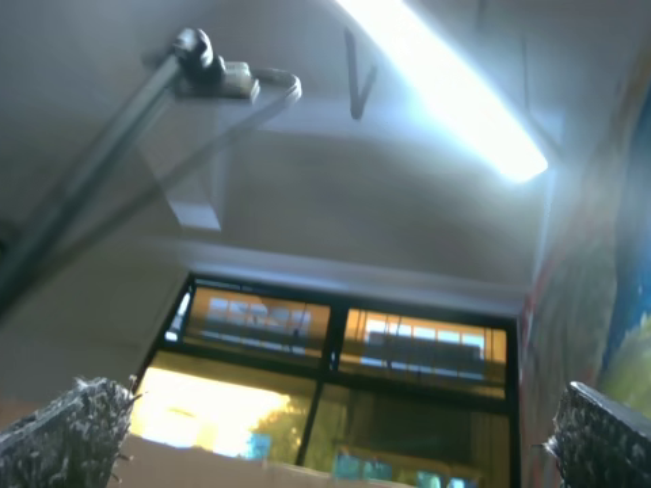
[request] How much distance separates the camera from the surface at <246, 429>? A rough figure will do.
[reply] 114 inches
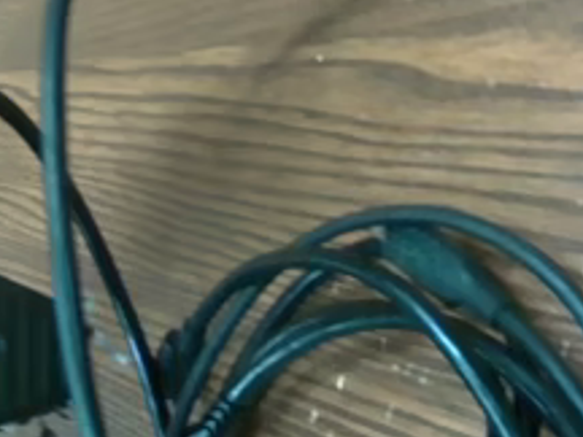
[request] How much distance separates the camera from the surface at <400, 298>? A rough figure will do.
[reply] 7 inches
